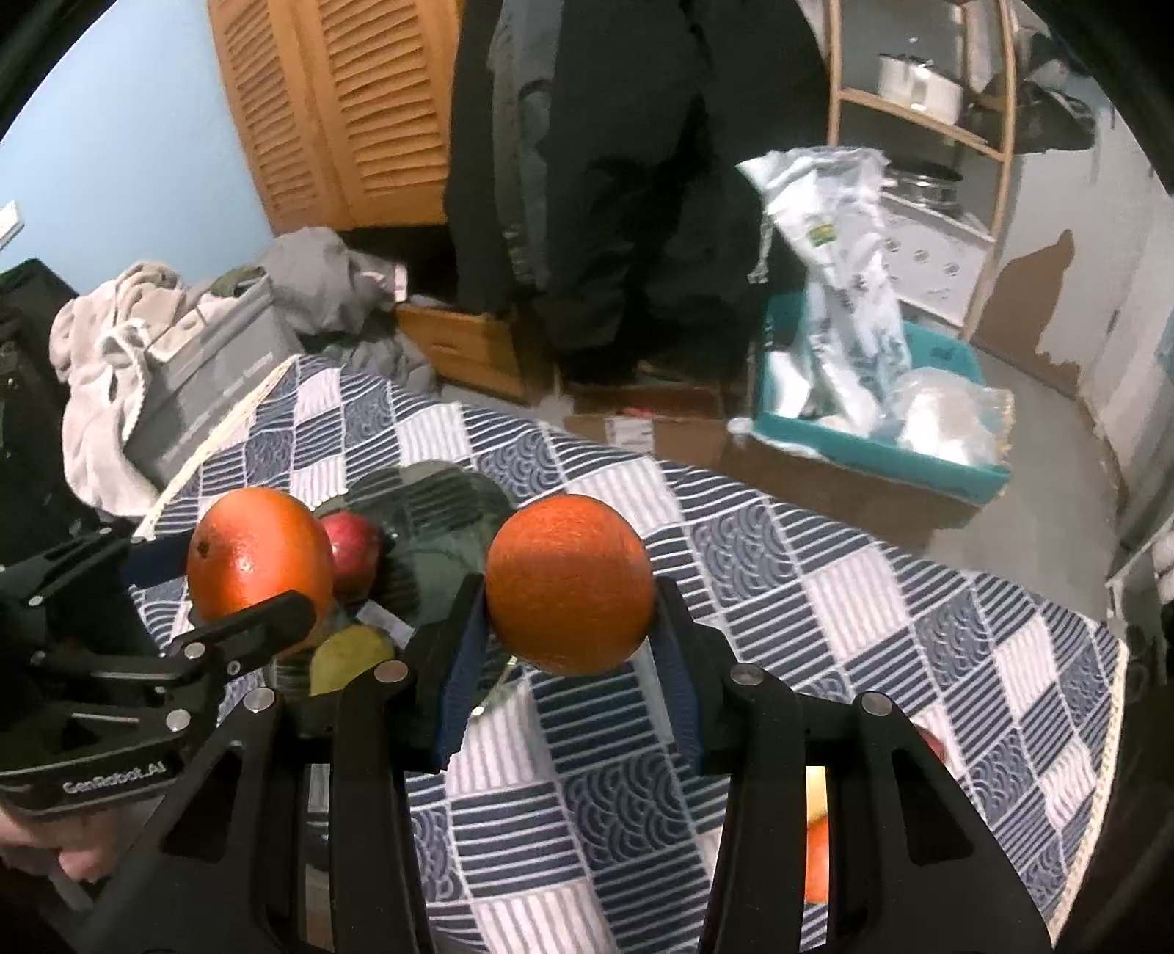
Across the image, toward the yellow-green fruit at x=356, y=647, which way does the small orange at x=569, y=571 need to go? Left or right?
left
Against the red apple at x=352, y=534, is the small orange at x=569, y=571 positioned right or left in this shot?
right
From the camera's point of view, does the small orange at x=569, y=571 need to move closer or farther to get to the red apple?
farther
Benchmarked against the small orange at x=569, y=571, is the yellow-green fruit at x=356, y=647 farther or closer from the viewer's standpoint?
farther
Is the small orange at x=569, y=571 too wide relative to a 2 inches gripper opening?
no
